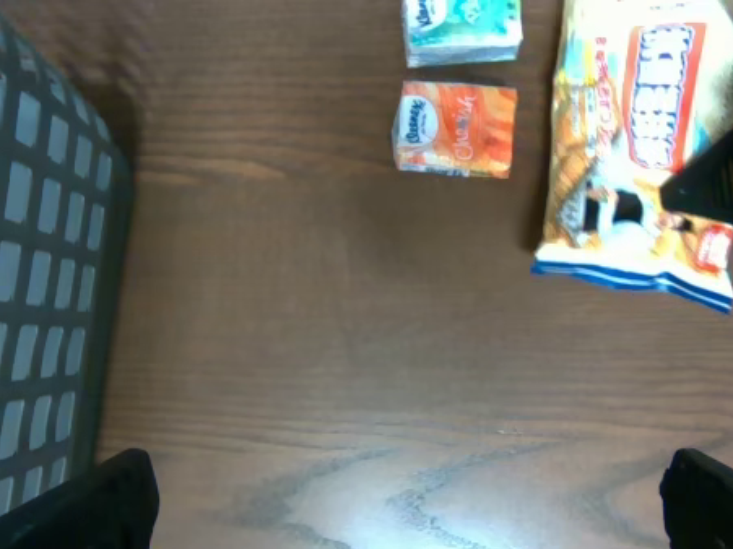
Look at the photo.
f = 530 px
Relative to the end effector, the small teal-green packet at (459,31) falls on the right.
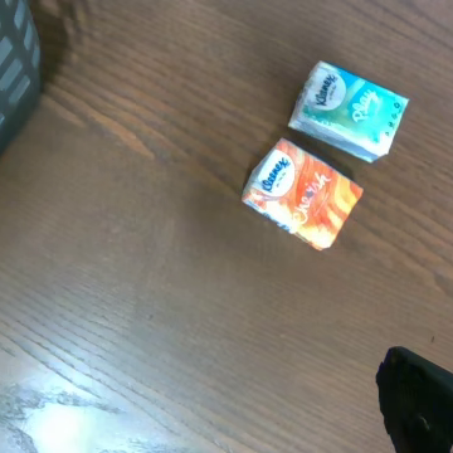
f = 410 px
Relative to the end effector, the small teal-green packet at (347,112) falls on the right.
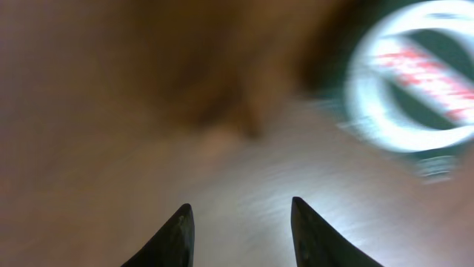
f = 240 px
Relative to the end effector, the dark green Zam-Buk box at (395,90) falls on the right.
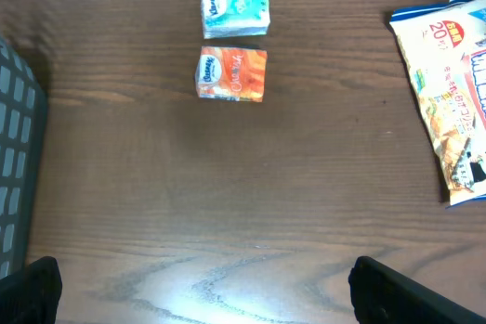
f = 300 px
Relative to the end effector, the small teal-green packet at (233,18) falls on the right.
